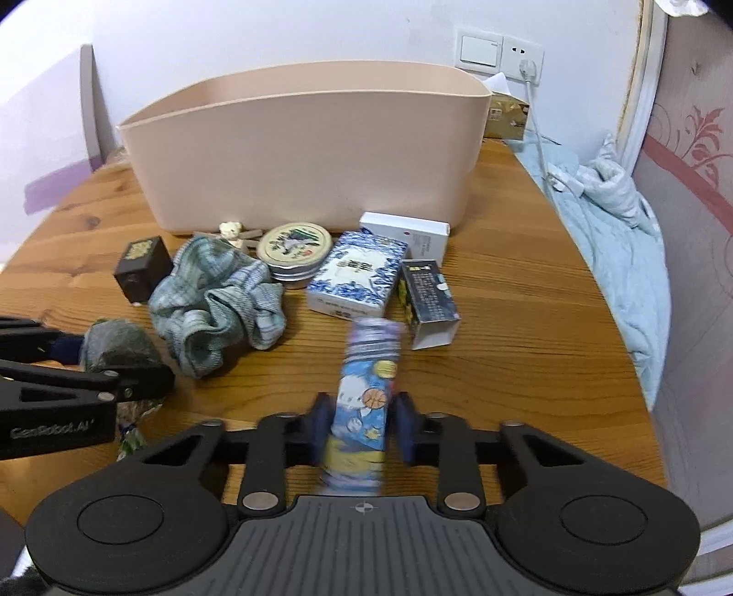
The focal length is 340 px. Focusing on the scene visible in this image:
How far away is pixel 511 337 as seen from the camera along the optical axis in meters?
0.198

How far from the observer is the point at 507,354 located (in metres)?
0.190

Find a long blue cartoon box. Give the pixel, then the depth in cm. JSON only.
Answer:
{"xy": [366, 394], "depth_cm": 13.1}

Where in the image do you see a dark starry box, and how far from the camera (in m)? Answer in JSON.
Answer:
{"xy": [428, 298], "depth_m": 0.187}

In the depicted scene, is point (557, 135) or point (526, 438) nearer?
point (526, 438)

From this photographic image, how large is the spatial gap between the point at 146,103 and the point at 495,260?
77.6 centimetres

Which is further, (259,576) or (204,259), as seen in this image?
(204,259)

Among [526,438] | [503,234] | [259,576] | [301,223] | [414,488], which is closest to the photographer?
[259,576]

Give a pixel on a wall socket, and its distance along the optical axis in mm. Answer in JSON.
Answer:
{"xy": [522, 60], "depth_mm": 447}

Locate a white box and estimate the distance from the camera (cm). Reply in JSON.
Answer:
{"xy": [406, 231], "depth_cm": 22.1}

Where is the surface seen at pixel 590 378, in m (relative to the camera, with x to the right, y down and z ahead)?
(0.139, 0.036, 0.176)

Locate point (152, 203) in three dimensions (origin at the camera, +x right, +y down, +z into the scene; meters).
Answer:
(-0.179, -0.098, 0.235)

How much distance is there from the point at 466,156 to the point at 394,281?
9.9 centimetres

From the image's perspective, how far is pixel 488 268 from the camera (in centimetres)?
24.0

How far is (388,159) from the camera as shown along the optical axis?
7.88 inches

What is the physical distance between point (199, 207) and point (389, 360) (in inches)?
7.78

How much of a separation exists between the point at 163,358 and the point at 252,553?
18.2 centimetres

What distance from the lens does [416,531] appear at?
0.160 feet

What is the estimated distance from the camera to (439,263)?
0.766 ft

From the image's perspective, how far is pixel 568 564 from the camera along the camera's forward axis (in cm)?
3.5

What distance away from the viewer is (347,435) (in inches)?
4.76

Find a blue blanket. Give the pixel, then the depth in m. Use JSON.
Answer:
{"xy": [609, 239], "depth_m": 0.394}
